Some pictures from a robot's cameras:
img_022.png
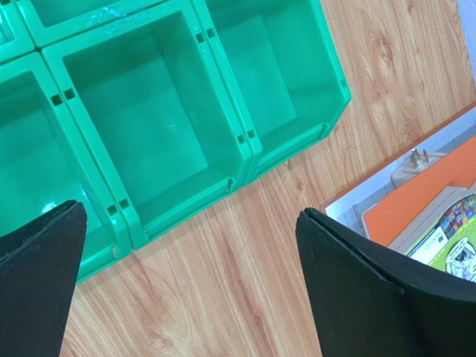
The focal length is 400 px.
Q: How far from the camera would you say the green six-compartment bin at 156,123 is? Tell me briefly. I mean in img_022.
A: That's 38.0 centimeters.
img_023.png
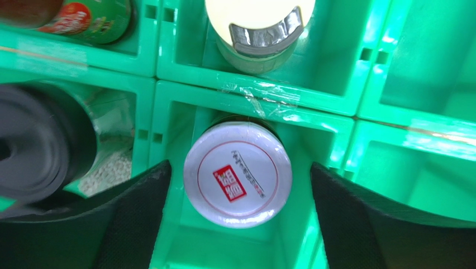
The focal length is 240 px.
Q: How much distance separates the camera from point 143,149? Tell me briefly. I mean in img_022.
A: Depth: 37.7 centimeters.
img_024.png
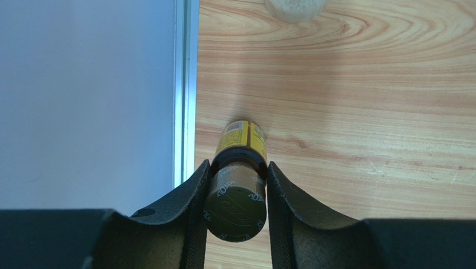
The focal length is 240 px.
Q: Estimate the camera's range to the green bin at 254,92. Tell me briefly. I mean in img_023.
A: Looks like 14.1 centimeters.
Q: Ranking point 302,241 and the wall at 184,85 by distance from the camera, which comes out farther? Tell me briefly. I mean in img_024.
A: the wall at 184,85
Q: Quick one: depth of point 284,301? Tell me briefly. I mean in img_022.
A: Looks like 48.2 centimeters.
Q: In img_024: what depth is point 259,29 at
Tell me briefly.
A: Maybe 23.0 centimeters.
